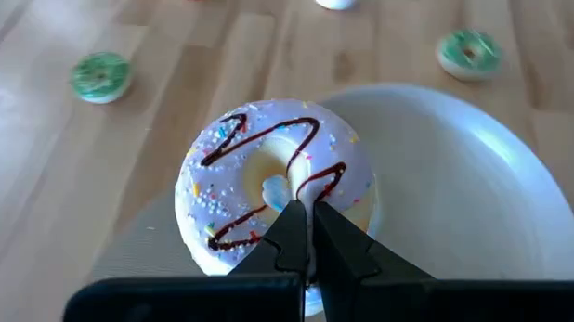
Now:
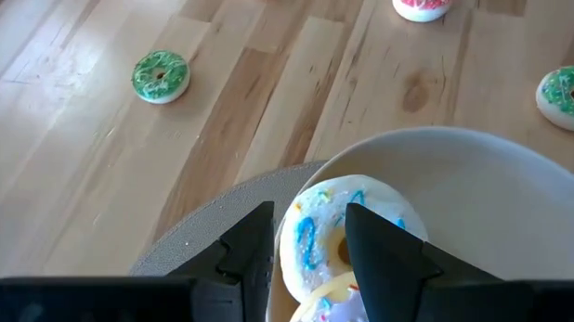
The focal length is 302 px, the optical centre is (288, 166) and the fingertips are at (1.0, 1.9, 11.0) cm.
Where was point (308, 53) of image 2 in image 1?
[245, 44]
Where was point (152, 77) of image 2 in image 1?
[93, 77]
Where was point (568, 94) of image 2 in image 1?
[461, 51]
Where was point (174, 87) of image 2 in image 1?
[118, 84]
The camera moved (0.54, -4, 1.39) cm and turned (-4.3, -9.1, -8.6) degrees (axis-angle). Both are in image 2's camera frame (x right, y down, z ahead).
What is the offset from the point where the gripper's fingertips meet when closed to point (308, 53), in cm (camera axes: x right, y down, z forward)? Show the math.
Same point in image 1: (245, 44)
Lens distortion: small
Without the rotation = (245, 44) rotated by (4.3, 9.1, 8.6) degrees = (313, 16)
Parallax in y = 16 - 53 = -37 px
Pixels from centre = 16 - 166 = -150 px
Depth = (focal length × move down - pixels from centre × move ahead) / parallax = (302 × (-4) - (-150) × 1.39) / (-37) = (-1208 - (-208.5)) / (-37) = -999.5 / (-37) = 27.0 cm
Right of the camera = (x - centre x) × depth / focal length = (308 - 288) × 27.0 / 302 = 1.8 cm
Down from the camera = (y - centre y) × depth / focal length = (53 - 166) × 27.0 / 302 = -10.1 cm
From the fingertips = (right, down, depth) - fingertips = (1.8, -10.1, 27.0) - (1.0, 1.9, 11.0) = (0.8, -12.0, 16.0) cm
Would closing now pinch that exact spot? no
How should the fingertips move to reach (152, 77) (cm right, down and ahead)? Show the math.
Same point in image 1: (93, 77)
Lens distortion: small
Without the rotation = (93, 77) rotated by (4.3, 9.1, 8.6) degrees = (167, 37)
Parallax in y = 37 - 77 = -40 px
Pixels from centre = 37 - 166 = -129 px
Depth = (focal length × move down - pixels from centre × move ahead) / parallax = (302 × (-4) - (-129) × 1.39) / (-40) = (-1208 - (-179.31)) / (-40) = -1028.69 / (-40) = 25.7 cm
Right of the camera = (x - centre x) × depth / focal length = (152 - 288) × 25.7 / 302 = -11.6 cm
Down from the camera = (y - centre y) × depth / focal length = (77 - 166) × 25.7 / 302 = -7.6 cm
From the fingertips = (right, down, depth) - fingertips = (-11.6, -7.6, 25.7) - (1.0, 1.9, 11.0) = (-12.6, -9.5, 14.7) cm
Would closing now pinch that exact spot? no
